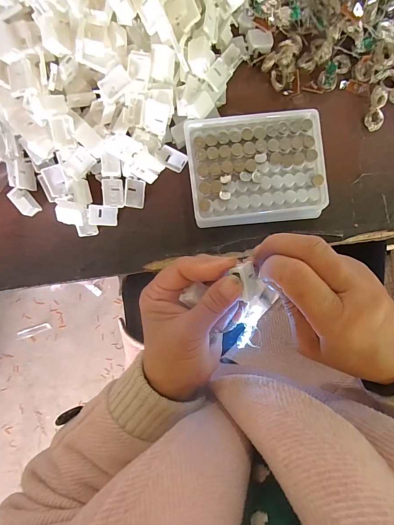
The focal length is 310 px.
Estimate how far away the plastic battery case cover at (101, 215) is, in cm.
30.8
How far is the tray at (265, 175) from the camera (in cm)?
30.6
